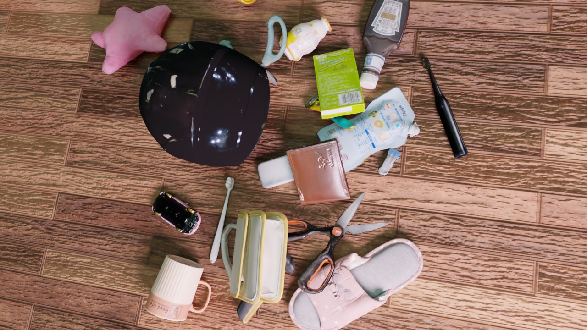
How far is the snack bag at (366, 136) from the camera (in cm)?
83.4
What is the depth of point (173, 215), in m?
0.863
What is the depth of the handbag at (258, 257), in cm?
79.0
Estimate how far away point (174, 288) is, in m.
0.793
